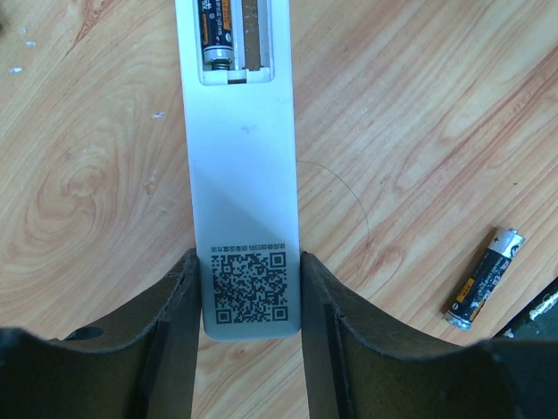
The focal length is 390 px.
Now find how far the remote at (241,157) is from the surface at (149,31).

6.0 cm

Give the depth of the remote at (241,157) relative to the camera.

12.4 cm

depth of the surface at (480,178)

15.3 cm

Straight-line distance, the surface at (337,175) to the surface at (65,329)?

12.6 cm

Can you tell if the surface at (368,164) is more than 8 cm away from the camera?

yes

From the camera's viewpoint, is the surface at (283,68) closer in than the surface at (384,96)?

yes

